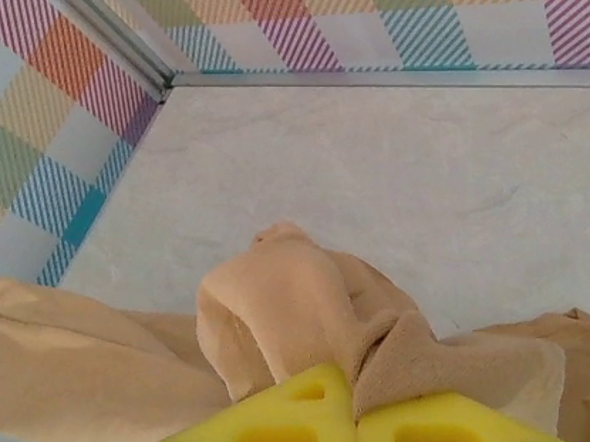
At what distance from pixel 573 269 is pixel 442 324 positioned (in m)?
0.117

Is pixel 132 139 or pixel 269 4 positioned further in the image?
pixel 132 139

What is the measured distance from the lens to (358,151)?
612 millimetres

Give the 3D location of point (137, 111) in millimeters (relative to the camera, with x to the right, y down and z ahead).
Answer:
(-248, -175, 901)

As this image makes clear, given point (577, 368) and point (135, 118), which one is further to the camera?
point (135, 118)

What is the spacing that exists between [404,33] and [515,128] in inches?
6.62

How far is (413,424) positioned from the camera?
0.235 feet

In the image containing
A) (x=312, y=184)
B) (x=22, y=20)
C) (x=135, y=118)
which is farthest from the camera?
(x=135, y=118)

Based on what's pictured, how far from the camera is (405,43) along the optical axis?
61.3 cm

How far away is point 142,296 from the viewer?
0.671 meters

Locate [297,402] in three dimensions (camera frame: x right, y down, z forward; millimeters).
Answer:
(1, 25, 78)

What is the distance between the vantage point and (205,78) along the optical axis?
0.846 metres

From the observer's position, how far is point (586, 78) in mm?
524

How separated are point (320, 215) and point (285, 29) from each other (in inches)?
9.75

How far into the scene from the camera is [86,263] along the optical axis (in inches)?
29.46

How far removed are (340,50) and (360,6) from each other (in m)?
0.087

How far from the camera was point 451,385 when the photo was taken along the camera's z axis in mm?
82

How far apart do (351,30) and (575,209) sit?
1.060 feet

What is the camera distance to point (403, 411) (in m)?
0.074

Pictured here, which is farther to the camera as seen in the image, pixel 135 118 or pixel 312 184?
pixel 135 118

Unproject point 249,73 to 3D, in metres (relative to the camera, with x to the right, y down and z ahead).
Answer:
(-0.064, -0.212, 0.798)

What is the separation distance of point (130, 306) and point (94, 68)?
37.3 cm

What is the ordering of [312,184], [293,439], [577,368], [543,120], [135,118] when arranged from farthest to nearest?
[135,118], [312,184], [543,120], [577,368], [293,439]
